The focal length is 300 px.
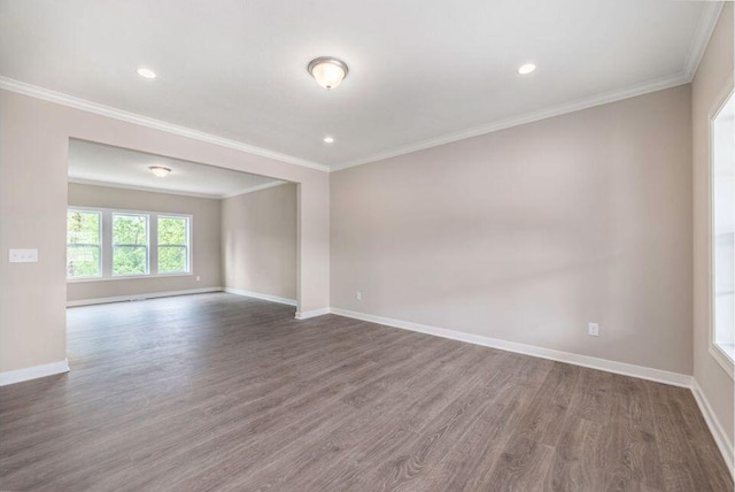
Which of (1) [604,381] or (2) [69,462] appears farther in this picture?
(1) [604,381]

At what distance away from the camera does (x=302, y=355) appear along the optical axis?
136 inches

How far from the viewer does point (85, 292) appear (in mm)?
6516

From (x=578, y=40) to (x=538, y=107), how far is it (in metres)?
1.08

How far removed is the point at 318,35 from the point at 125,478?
2934mm

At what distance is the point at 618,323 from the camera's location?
292 cm

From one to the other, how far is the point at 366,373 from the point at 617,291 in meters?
2.55

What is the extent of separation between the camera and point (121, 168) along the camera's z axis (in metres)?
5.65

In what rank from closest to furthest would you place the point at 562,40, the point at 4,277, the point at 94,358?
the point at 562,40 → the point at 4,277 → the point at 94,358

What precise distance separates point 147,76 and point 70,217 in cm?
580

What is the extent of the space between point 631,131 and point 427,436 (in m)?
3.27

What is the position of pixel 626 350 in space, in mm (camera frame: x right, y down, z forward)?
(2461, 988, 2885)

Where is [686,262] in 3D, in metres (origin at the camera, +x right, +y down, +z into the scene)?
(2.76, 0.14, 2.63)

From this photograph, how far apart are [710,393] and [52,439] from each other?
4426mm

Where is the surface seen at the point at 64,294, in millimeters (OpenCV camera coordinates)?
(-3067, 495, 3076)

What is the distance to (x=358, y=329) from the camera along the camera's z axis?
454 cm

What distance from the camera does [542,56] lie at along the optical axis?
2.40 m

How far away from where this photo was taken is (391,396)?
2.53 meters

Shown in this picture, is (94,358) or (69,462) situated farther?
(94,358)

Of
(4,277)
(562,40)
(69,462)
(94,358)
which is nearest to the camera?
(69,462)

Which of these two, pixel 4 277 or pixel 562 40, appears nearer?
pixel 562 40

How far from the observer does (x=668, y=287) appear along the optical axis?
2695 mm

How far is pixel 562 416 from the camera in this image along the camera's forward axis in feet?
7.28
